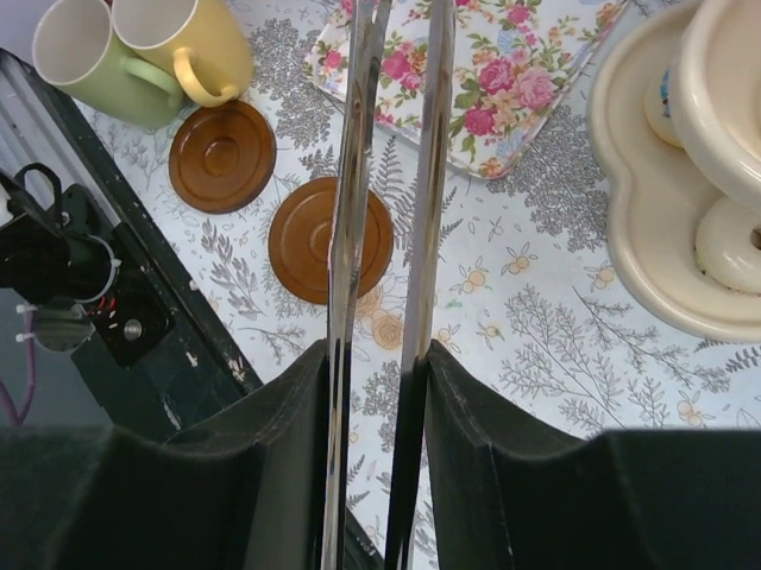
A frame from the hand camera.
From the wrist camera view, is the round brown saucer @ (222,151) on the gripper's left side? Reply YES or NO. YES
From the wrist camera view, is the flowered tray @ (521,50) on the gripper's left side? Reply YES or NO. NO
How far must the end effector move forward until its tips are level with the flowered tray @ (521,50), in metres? Approximately 0.314 metres
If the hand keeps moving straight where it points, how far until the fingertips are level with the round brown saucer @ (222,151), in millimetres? Approximately 300 millimetres
